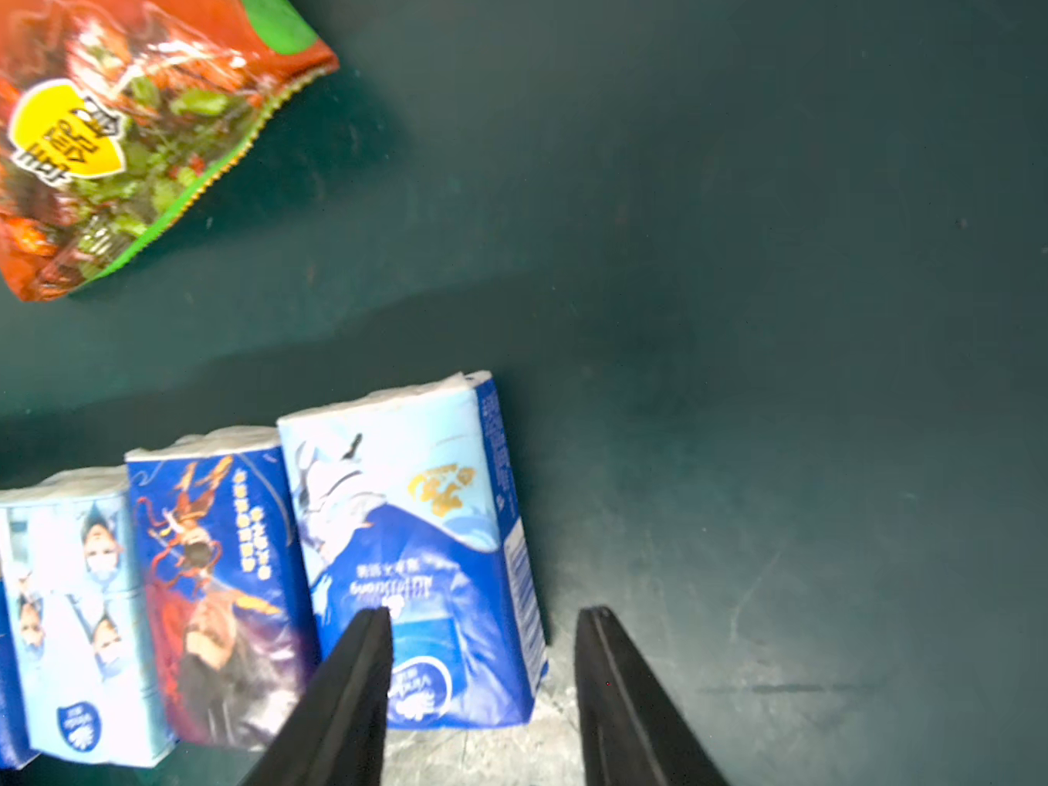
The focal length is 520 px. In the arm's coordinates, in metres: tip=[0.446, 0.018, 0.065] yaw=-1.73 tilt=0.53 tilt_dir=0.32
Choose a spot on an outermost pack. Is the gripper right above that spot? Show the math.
Outermost pack: at (419, 537)
Going straight down, the gripper lands at: (490, 596)
Error right in the picture ≈ -0.016 m
Error up in the picture ≈ 0.011 m
Picture right, in the arm's axes = (cos(yaw), sin(yaw)) = (cos(-1.73), sin(-1.73)) = (-0.159, -0.987)
Picture up, in the arm's axes = (-sin(yaw), cos(yaw)) = (0.987, -0.159)
Move = error right × picture right + error up × picture up = -0.016 × (-0.159, -0.987) + 0.011 × (0.987, -0.159) = (0.013, 0.014) m
New position = tip + move = (0.446, 0.018) + (0.013, 0.014) = (0.459, 0.032) m
Distance to move = √(0.013² + 0.014²) = 0.019 m
Lined up (within 0.02 m)? 0.019 < 0.02, so yes
